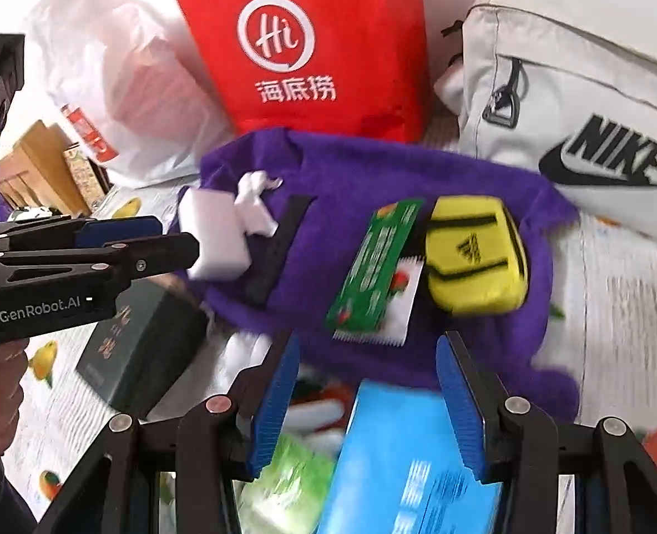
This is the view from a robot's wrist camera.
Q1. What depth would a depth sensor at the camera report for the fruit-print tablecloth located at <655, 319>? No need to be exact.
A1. 0.18 metres.

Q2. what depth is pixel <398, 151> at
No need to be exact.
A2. 0.31 metres.

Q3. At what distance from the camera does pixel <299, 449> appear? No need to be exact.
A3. I'd estimate 0.19 metres.

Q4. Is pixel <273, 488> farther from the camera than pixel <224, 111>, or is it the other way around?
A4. That's pixel <224, 111>.

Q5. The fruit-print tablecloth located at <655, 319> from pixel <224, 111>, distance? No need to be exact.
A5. About 0.53 metres.

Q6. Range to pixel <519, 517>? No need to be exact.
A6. 0.04 metres, roughly.

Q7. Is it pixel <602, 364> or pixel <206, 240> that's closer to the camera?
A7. Pixel <602, 364>, by the look of it.

